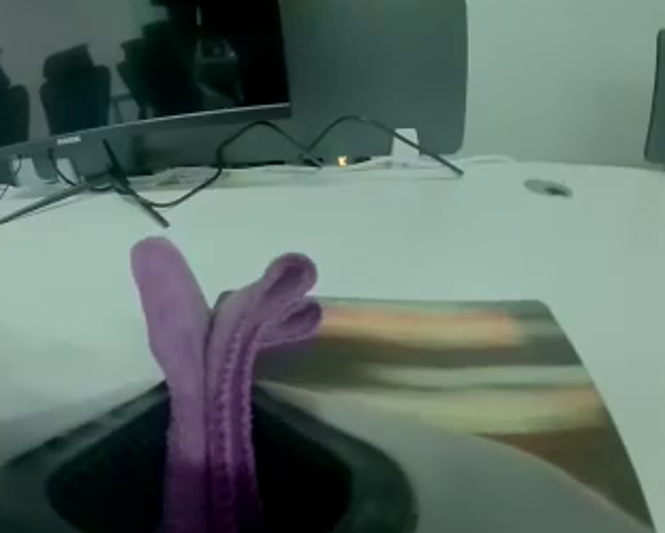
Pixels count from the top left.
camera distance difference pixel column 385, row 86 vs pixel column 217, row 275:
17.2 centimetres
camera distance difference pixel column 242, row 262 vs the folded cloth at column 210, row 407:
18.7 centimetres
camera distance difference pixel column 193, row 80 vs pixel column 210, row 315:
18.1 centimetres
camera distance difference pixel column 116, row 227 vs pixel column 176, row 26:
7.3 centimetres
